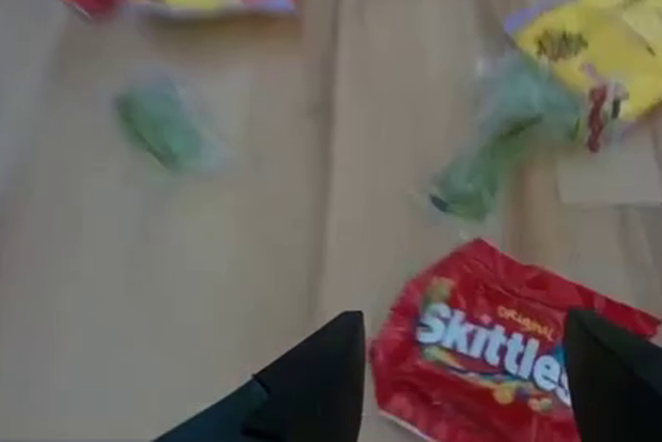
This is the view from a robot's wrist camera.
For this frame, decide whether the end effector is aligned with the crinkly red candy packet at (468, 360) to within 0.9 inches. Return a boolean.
false
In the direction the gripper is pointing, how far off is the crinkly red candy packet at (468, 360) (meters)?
0.060 meters
